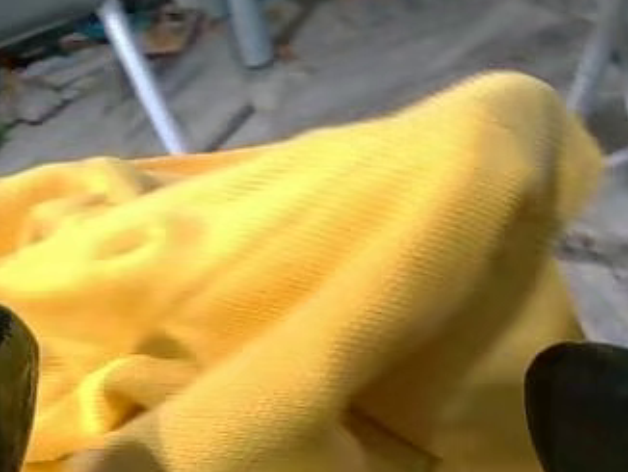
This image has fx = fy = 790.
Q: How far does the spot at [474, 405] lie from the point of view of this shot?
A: about 11.9 cm
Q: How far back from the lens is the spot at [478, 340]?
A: about 11.4 cm
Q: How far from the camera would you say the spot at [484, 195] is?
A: about 10.3 cm
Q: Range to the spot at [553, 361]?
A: about 9.7 cm
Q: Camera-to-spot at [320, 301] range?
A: about 10.3 cm
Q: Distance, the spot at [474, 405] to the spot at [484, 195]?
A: about 3.4 cm
